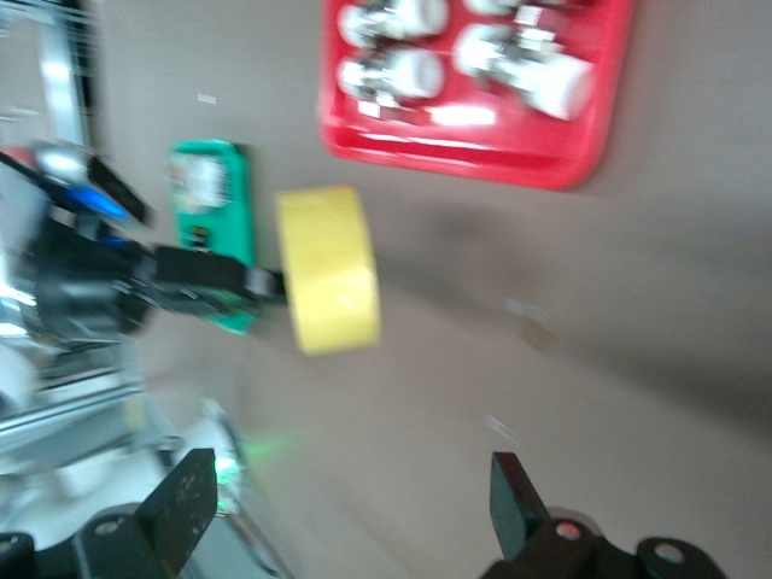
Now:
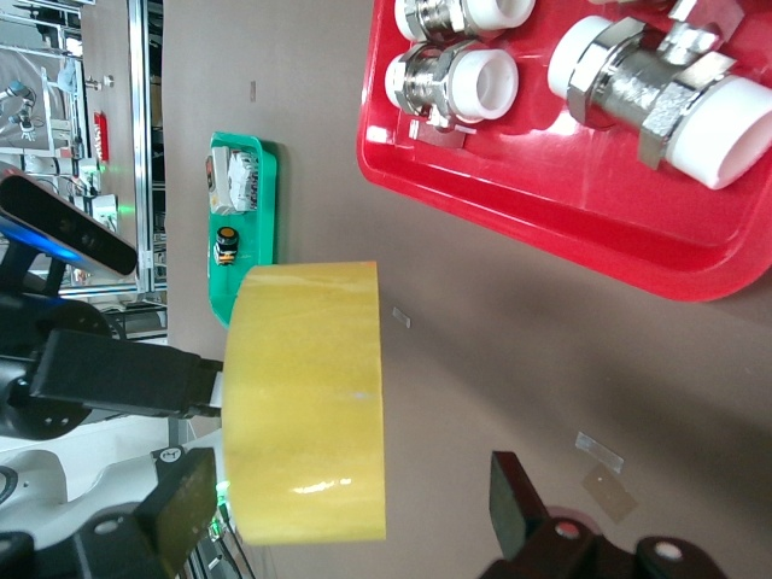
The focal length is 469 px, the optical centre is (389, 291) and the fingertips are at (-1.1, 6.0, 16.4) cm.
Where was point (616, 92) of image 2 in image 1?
[501, 69]
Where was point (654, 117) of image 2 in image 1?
[524, 82]
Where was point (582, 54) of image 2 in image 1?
[479, 48]
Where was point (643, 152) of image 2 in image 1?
[520, 103]
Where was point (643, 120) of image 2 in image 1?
[518, 84]
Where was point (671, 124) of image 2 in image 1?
[533, 85]
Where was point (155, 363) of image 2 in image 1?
[220, 262]
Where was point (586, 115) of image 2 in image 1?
[485, 84]
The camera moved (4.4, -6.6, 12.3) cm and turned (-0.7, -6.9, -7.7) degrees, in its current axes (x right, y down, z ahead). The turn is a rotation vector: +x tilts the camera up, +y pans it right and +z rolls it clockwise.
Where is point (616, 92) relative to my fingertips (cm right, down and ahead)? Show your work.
Match in image 1: (501, 69)
Lens distortion: small
Corrected for the turn = (501, 69) rotated by (0.7, 6.9, 7.7) degrees = (595, 74)
Disparity in x = 595 − 616 = -21 px
Pixels from centre = 595 − 389 = 206 px
Depth = (focal length × move right − pixels from centre × move ahead) / disparity = (469 × 4.4 − 206 × 12.3) / (-21) = (2063.6 − 2533.8) / (-21) = -470.2 / (-21) = 22.4 cm
Right of the camera ≈ 11.0 cm
Down from the camera ≈ -9.6 cm
From the fingertips = (right, down, depth) − fingertips = (11.0, -9.6, 22.4) − (-1.1, 6.0, 16.4) = (12.1, -15.6, 6.0) cm
Between the fingers? no
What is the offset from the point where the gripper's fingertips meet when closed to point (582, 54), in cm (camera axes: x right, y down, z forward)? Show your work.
Match in image 1: (479, 48)
Lens distortion: small
Corrected for the turn = (479, 48) rotated by (0.7, 6.9, 7.7) degrees = (574, 51)
Disparity in x = 574 − 582 = -8 px, too small to triangulate
Estimated depth ≈ 22.1 cm
Right of the camera ≈ 9.2 cm
Down from the camera ≈ -11.3 cm
From the fingertips = (right, down, depth) − fingertips = (9.2, -11.3, 22.1) − (-1.1, 6.0, 16.4) = (10.3, -17.3, 5.7) cm
Between the fingers? no
